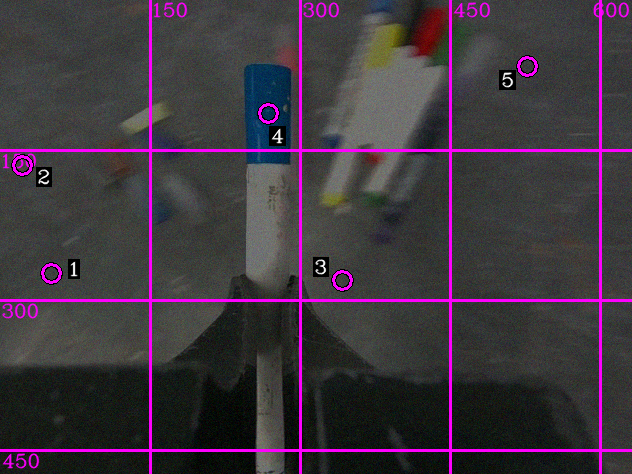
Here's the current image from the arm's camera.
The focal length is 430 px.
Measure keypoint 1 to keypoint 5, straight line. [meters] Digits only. 0.37
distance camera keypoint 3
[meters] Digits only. 0.28
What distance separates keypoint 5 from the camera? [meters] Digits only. 0.27
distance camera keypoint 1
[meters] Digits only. 0.33
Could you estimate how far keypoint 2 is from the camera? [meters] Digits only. 0.35
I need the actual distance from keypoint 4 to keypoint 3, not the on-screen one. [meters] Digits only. 0.16
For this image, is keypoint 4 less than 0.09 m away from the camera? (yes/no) no
